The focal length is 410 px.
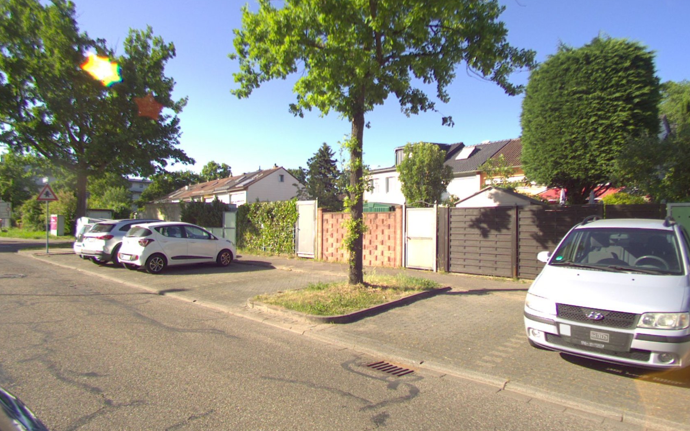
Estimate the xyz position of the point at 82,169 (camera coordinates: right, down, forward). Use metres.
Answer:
(-14.13, -2.39, 21.77)

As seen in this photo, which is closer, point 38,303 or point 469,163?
point 38,303

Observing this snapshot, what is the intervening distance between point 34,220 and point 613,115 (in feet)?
146

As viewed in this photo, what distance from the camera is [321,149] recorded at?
76.8 m

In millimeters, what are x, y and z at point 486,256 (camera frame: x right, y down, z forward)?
(3764, 1062, 10830)

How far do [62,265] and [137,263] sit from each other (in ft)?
25.1

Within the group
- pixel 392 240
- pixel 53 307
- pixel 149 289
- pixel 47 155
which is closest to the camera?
pixel 53 307

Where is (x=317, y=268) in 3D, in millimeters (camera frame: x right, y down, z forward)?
(-978, 1857, 14662)

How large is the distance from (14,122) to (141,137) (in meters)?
5.62

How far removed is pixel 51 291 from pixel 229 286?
4226 mm

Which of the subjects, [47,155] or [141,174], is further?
[47,155]

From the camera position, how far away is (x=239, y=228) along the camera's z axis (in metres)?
18.4

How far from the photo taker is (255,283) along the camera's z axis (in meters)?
11.9

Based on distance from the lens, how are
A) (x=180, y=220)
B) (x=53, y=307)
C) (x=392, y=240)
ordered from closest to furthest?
(x=53, y=307)
(x=392, y=240)
(x=180, y=220)

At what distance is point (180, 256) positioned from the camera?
12.5 m

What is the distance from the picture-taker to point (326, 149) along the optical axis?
76816 mm

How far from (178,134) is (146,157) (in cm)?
229

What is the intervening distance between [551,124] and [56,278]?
58.5ft

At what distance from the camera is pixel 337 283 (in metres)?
11.6

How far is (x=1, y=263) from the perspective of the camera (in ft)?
54.4

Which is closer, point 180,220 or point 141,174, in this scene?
point 141,174

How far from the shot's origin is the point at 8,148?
62.4 feet

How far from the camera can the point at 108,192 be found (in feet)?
252
